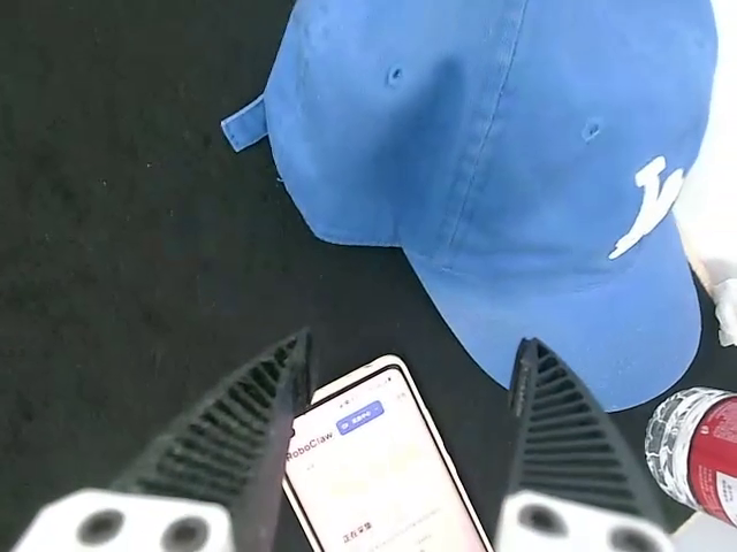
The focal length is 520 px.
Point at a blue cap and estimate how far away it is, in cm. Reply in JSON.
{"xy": [495, 173], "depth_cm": 17.5}
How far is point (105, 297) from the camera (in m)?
0.23
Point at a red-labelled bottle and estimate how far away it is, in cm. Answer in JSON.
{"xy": [697, 442], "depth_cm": 24.2}
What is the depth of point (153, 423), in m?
0.23
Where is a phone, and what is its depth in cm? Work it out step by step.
Pixel: (380, 461)
Opposite edges: (299, 519), (446, 449)
Span in pixels = √((446 − 299)² + (519 − 449)²) = 163 px
Physical span ≈ 7.3 cm
Distance = focal length × physical span / span in pixels = 520 × 7.3 / 163 = 23.3 cm
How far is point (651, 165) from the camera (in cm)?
18.2
